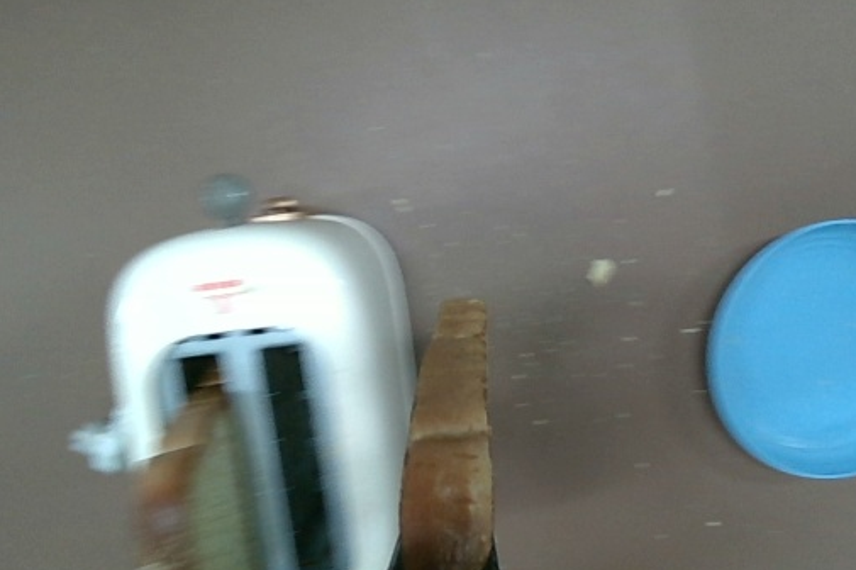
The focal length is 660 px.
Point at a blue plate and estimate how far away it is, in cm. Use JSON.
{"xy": [838, 346], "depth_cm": 50.7}
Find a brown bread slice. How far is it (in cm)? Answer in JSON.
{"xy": [450, 441], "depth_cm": 13.2}
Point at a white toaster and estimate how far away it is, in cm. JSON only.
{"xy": [350, 329], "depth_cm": 33.3}
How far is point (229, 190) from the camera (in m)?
0.331
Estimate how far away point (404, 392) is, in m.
0.452
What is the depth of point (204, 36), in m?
0.454
